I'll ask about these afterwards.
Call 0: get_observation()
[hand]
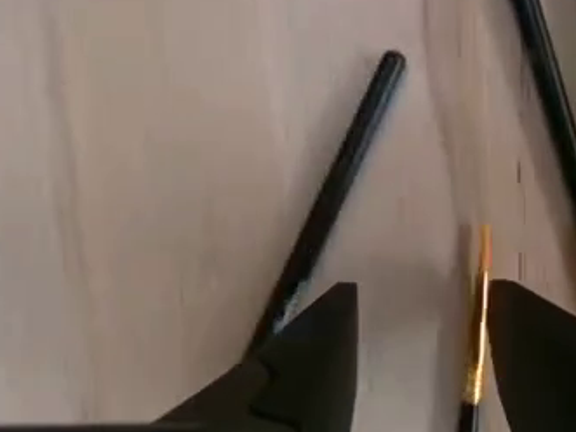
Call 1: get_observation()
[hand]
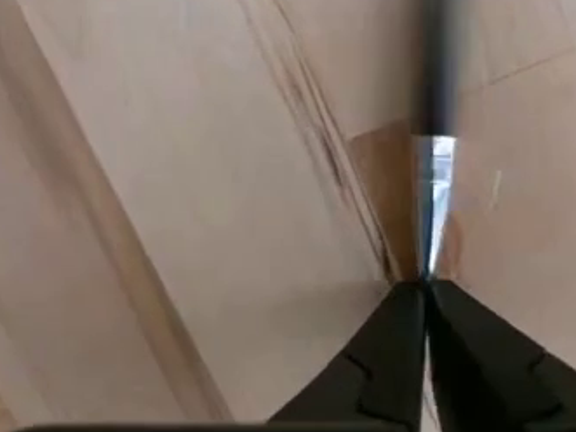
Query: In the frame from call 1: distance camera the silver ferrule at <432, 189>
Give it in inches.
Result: 3.6
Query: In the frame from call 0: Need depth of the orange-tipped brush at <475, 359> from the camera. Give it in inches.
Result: 4.4
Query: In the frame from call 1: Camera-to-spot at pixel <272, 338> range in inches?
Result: 4.1
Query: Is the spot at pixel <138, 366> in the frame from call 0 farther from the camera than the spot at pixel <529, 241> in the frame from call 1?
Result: yes
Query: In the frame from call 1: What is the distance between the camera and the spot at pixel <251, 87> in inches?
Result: 3.7
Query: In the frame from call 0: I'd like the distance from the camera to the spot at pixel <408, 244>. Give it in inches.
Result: 4.5
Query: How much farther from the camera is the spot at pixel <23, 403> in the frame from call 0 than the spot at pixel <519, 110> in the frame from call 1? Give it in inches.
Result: 2.0
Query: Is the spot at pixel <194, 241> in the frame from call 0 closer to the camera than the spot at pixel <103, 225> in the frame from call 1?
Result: no
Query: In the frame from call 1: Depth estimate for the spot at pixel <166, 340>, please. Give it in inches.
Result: 4.2
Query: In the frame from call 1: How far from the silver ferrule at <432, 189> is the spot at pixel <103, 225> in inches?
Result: 2.2
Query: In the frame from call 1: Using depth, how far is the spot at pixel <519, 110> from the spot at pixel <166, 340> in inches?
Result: 2.9
